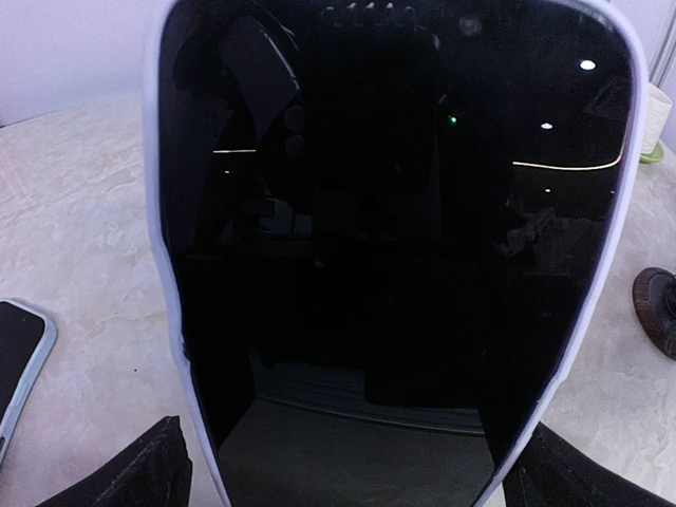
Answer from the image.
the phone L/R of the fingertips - Left
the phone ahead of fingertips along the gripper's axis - 3.2 inches
